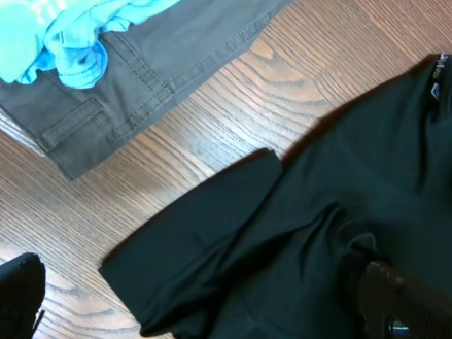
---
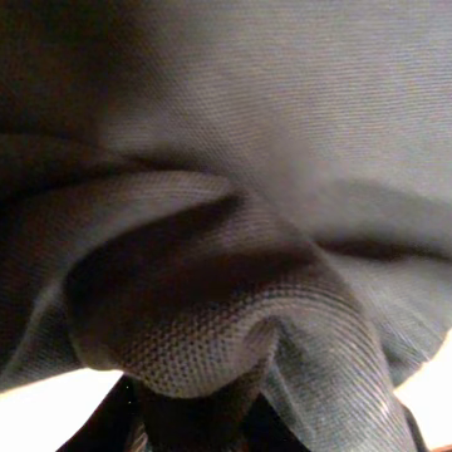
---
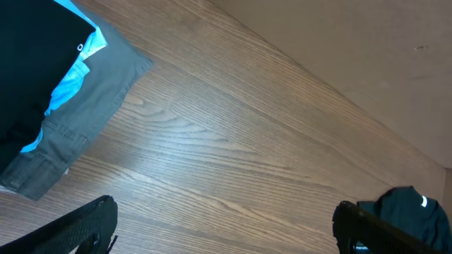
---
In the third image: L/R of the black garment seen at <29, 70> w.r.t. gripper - Left.
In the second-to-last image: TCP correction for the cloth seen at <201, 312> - Right: 3 mm, up: 32 mm.
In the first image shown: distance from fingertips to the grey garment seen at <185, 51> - 178 mm.
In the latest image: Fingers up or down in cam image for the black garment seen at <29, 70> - Up.
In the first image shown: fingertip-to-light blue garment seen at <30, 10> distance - 190 mm.
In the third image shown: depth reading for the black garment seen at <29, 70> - 251 mm.
